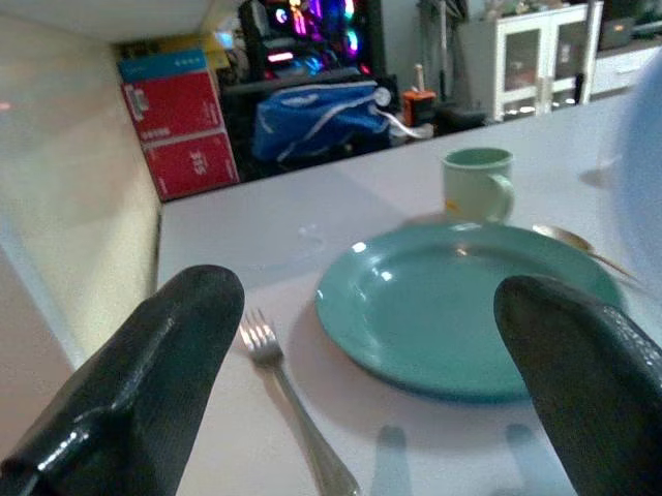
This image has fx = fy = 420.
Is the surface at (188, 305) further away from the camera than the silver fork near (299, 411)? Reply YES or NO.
NO
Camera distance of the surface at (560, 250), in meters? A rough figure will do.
about 0.33 m
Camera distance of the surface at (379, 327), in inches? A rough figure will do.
about 12 in
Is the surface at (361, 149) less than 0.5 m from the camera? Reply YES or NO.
NO
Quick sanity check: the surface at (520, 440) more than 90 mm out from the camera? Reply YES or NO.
YES
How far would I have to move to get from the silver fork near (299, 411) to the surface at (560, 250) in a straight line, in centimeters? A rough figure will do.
about 23 cm
